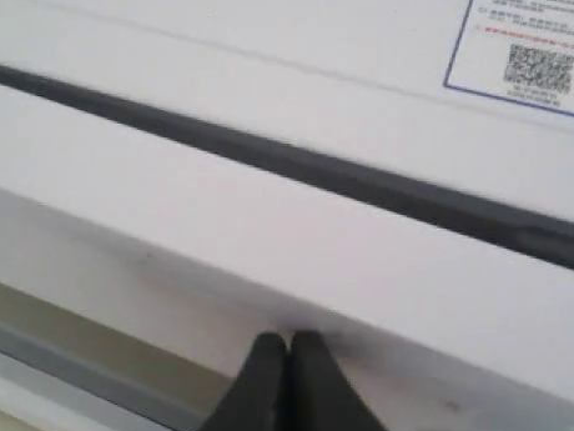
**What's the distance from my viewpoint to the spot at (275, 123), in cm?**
14.1

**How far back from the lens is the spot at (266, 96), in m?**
0.146

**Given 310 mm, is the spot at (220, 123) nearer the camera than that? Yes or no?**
yes

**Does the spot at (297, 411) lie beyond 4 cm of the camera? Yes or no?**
yes

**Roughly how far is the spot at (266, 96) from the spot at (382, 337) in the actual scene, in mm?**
66

